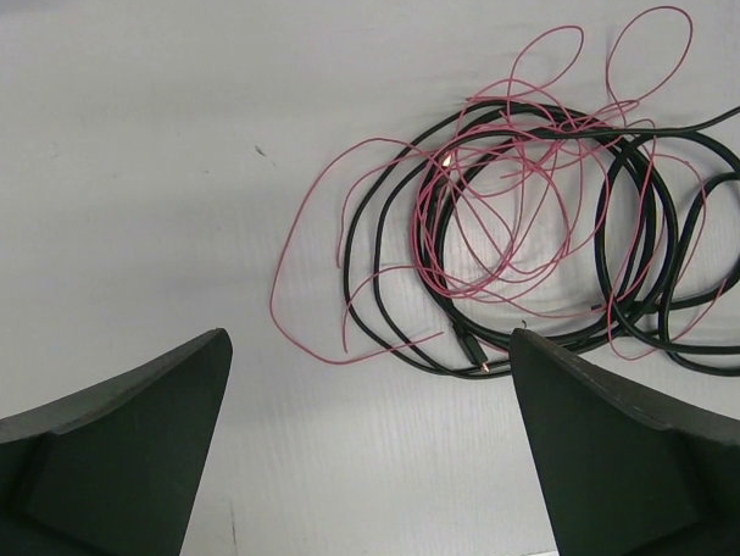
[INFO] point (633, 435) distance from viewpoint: 8.0 cm.
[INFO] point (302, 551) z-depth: 29.7 cm.
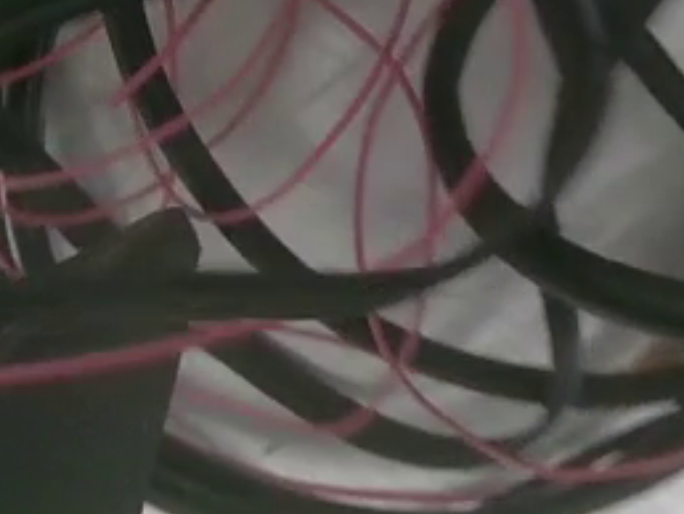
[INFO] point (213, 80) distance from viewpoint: 17.1 cm.
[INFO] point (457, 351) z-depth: 18.1 cm.
